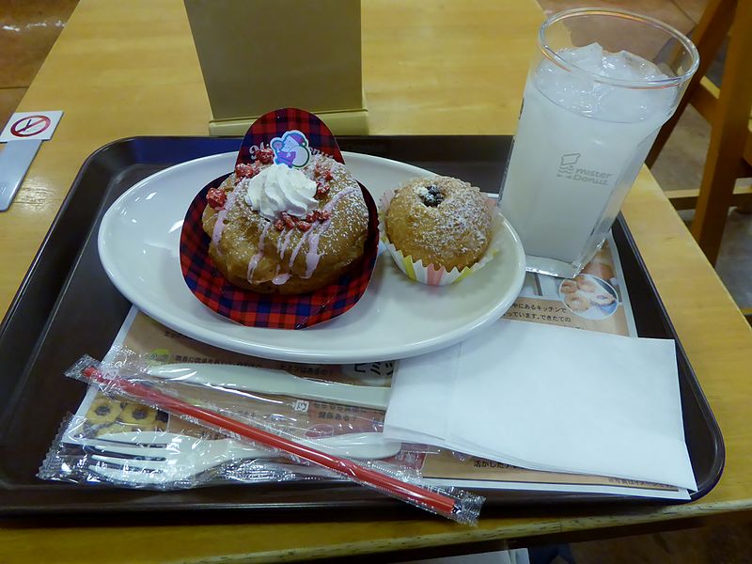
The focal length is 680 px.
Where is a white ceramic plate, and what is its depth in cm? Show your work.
Position in the image: (331, 340)
Opposite edges: (101, 242), (500, 314)
Span in the image = sqrt((500 - 101)^2 + (314 - 242)^2) = 405 px
Physical span: about 22.3 cm
Distance = focal length * physical span / span in the image = 680 * 22.3 / 405 = 37.4 cm
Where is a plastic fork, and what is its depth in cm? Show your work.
Position in the image: (206, 454)
Opposite edges: (93, 457), (400, 446)
Span in the image = sqrt((400 - 93)^2 + (457 - 446)^2) = 307 px
Physical span: about 14.5 cm
Distance = focal length * physical span / span in the image = 680 * 14.5 / 307 = 32.1 cm
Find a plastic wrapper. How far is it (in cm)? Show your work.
Position in the image: (264, 430)
Opposite edges: (67, 373), (481, 497)
Span in the image = sqrt((481 - 67)^2 + (497 - 373)^2) = 432 px
Physical span: about 21.0 cm
Distance = focal length * physical span / span in the image = 680 * 21.0 / 432 = 33.1 cm
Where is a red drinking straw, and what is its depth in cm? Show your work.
Position in the image: (282, 443)
Opposite edges: (82, 372), (457, 508)
Span in the image = sqrt((457 - 82)^2 + (508 - 372)^2) = 399 px
Physical span: about 18.8 cm
Distance = focal length * physical span / span in the image = 680 * 18.8 / 399 = 32.0 cm
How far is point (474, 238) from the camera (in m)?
0.369
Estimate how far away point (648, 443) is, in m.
0.323
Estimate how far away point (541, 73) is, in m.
0.359
